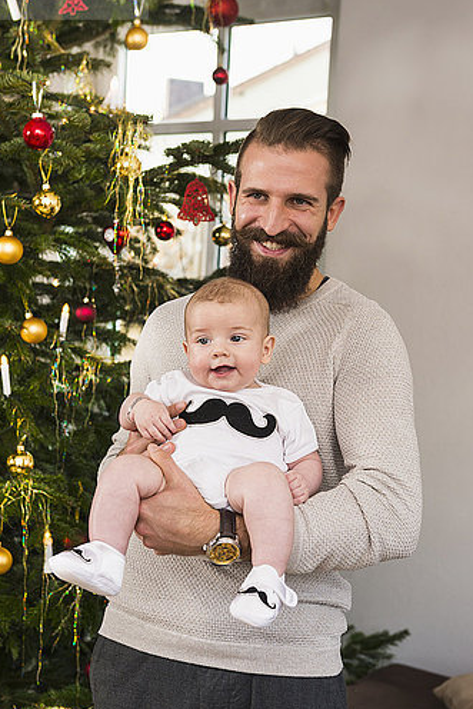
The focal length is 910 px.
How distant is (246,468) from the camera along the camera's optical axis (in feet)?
4.25

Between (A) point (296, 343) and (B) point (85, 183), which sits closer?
(A) point (296, 343)

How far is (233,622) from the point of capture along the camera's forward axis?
4.43ft

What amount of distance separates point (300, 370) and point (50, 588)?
1.09 meters

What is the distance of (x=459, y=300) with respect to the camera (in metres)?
3.14

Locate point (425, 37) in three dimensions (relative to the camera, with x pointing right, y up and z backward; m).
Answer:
(0.66, 1.11, -3.19)

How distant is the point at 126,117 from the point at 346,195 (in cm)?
128

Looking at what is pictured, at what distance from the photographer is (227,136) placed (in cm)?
374

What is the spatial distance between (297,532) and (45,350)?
1.25 m

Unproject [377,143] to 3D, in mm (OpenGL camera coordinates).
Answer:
(506, 754, -3251)

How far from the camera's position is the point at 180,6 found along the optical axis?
2.60 metres

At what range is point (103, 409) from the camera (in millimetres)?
2585

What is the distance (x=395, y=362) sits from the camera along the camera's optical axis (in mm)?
1384

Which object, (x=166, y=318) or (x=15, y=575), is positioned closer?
(x=166, y=318)

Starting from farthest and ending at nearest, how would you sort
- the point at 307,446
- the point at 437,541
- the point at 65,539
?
the point at 437,541, the point at 65,539, the point at 307,446

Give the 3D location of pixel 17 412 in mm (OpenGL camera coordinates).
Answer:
(-494, -131, -2046)

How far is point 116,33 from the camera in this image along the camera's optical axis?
8.69ft

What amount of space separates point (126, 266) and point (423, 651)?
1.75 metres

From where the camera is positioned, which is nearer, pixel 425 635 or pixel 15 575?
pixel 15 575

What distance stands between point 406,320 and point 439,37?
0.99 metres

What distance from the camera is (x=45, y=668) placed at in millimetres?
2488

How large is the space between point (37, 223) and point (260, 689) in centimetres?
139

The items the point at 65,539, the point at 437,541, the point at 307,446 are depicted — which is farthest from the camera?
the point at 437,541
